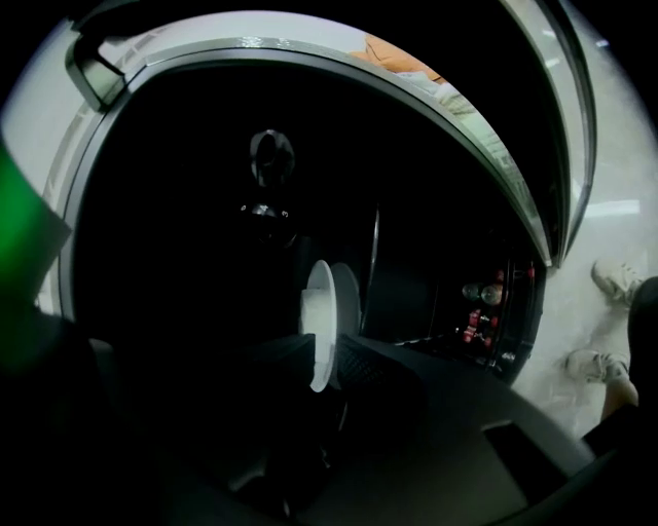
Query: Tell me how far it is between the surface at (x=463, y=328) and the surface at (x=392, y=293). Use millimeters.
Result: About 344mm
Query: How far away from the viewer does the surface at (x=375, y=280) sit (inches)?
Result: About 15.1in
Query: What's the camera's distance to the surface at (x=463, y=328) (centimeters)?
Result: About 42.4cm
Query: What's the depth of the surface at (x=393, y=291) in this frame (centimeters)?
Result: About 39.8cm
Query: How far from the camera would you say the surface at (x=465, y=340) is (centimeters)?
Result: About 39.8cm
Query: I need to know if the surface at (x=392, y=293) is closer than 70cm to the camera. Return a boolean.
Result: True
